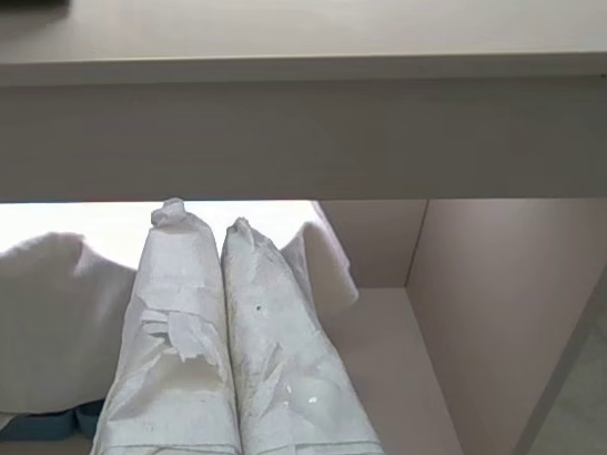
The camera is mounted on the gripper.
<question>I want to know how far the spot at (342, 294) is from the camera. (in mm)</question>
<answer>784 mm.</answer>
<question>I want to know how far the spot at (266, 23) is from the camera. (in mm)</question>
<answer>461 mm.</answer>
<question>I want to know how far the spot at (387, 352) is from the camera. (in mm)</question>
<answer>936 mm.</answer>
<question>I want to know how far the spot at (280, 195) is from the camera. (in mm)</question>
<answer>492 mm.</answer>
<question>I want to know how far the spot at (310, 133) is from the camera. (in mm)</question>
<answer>462 mm.</answer>
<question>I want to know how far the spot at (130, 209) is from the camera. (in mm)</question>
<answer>678 mm.</answer>
